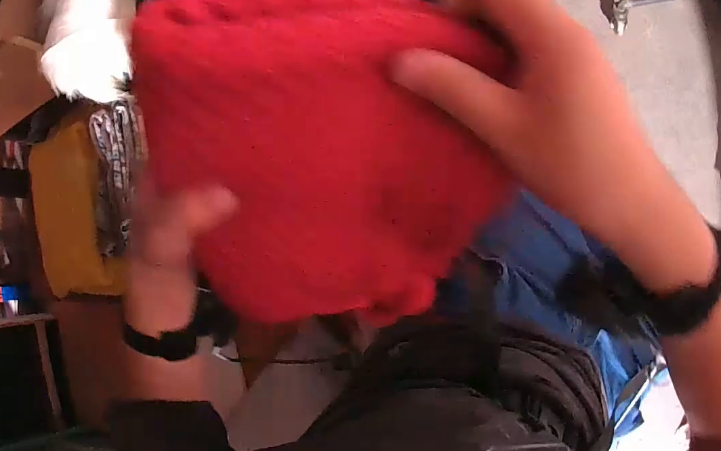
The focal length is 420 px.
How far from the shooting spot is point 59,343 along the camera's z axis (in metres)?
1.12

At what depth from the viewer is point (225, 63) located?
0.15 meters

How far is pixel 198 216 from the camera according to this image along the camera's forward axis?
0.23 m

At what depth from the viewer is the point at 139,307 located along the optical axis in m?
0.30

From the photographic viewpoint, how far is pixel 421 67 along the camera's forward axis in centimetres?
15.8

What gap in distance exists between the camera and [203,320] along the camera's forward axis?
0.33 metres

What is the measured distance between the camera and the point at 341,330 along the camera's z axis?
70.4cm
